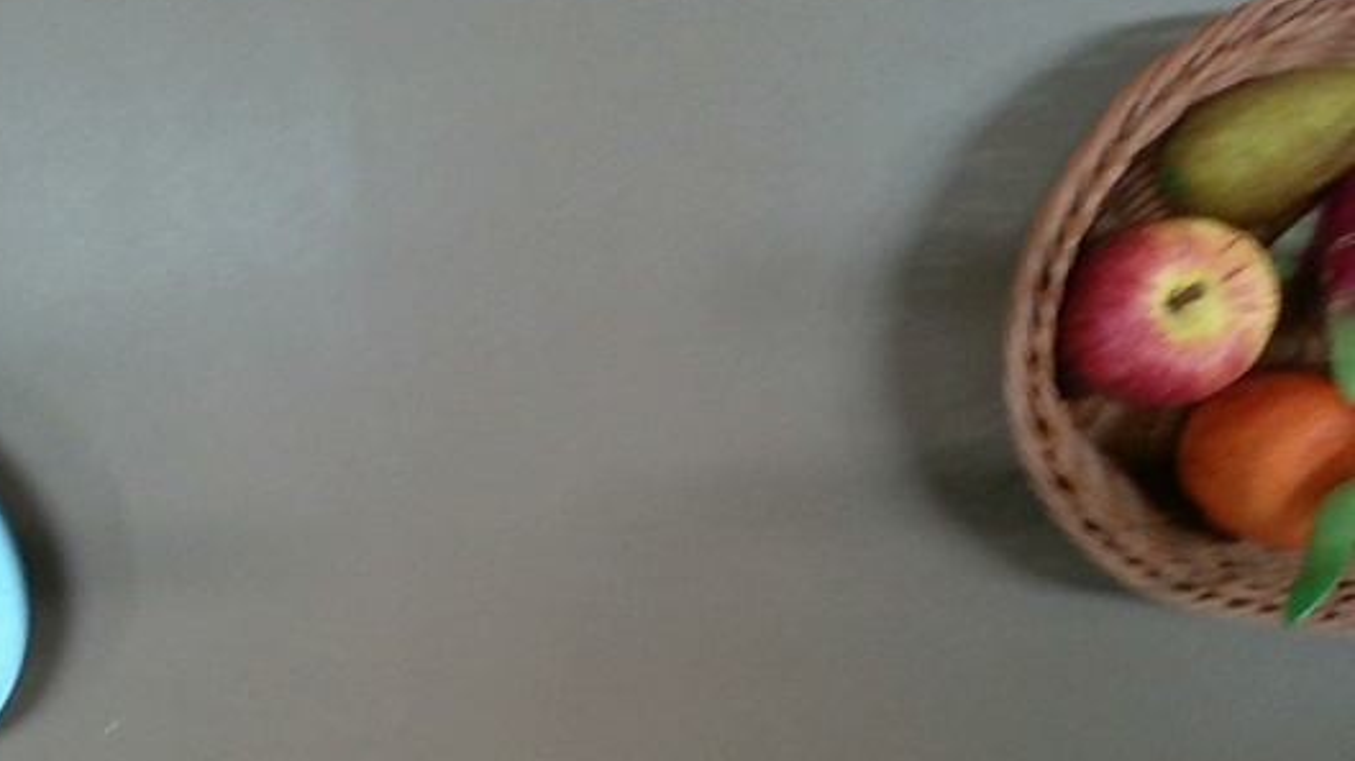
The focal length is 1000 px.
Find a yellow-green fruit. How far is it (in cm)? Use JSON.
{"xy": [1248, 155], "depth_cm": 35.4}
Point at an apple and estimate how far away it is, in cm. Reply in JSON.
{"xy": [1169, 308], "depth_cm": 36.1}
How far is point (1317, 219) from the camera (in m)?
0.388
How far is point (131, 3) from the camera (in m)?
0.414
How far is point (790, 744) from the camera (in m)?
0.489
